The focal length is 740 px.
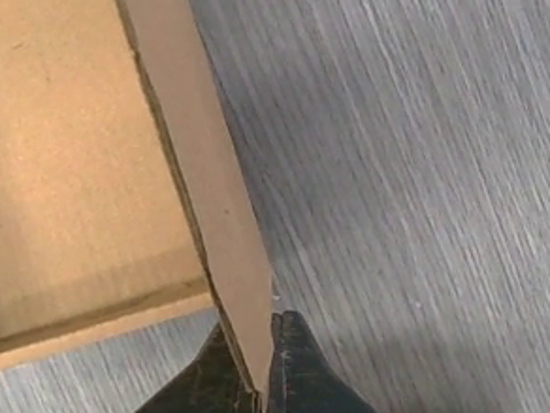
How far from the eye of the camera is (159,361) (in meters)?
0.24

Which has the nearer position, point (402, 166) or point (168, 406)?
point (168, 406)

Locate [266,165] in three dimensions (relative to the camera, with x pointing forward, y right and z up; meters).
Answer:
(0.242, -0.003, 0.013)

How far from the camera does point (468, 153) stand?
0.25 metres

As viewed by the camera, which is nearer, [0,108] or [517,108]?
[0,108]

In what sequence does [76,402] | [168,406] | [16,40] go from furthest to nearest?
[76,402] → [16,40] → [168,406]

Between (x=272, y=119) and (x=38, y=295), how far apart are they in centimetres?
9.1

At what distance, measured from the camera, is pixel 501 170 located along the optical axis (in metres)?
0.25

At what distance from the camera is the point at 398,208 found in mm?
249

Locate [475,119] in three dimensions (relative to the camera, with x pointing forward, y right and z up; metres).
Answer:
(0.252, 0.068, 0.029)

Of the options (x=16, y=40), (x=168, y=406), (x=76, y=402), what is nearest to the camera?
(x=168, y=406)

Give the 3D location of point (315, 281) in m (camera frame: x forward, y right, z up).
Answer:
(0.245, 0.014, -0.025)

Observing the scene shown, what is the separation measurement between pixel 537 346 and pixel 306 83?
0.402 ft

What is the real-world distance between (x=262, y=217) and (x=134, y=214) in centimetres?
4.5

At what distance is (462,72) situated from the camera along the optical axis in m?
0.25

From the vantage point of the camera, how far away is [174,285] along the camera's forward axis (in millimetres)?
217

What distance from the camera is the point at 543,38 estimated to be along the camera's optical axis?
0.26 m

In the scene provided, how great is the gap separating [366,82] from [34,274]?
4.78 inches

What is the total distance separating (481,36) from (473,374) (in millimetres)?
116

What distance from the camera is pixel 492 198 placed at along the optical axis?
0.833 feet

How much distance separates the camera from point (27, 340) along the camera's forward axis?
0.661 ft

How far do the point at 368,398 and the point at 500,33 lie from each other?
0.434ft

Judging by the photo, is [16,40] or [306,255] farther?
[306,255]
